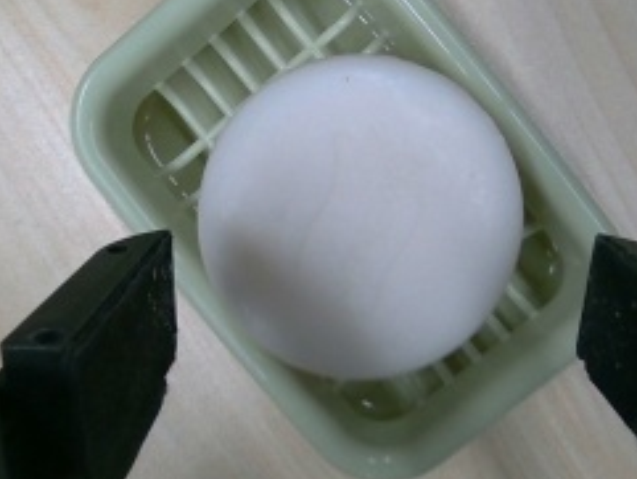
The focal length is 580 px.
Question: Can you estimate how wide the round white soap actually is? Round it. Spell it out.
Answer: six centimetres

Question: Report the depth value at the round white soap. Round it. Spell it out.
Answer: eleven centimetres

